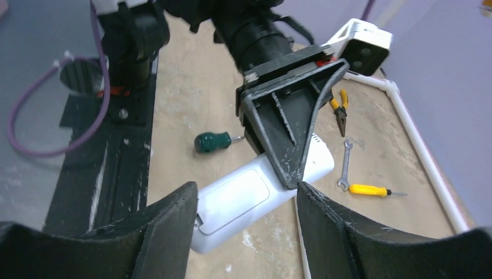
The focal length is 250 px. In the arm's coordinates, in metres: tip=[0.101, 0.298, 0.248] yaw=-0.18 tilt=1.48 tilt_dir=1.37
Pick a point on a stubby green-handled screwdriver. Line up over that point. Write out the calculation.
Stubby green-handled screwdriver: at (210, 142)
Spot straight below the gripper: (224, 220)
Gap right in the picture ≈ 0.001 m
Gap up in the picture ≈ 0.179 m
Picture right, in the arm's axes = (cos(yaw), sin(yaw)) = (cos(-0.18), sin(-0.18)) = (0.984, -0.179)
Picture up, in the arm's axes = (-sin(yaw), cos(yaw)) = (0.179, 0.984)
Move = gap right × picture right + gap up × picture up = 0.001 × (0.984, -0.179) + 0.179 × (0.179, 0.984) = (0.033, 0.176) m
Target = tip + move = (0.101, 0.298) + (0.033, 0.176) = (0.134, 0.474) m
Distance to move = √(0.033² + 0.176²) = 0.179 m
Already lined up (within 0.02 m)? 0.179 ≥ 0.02, so no
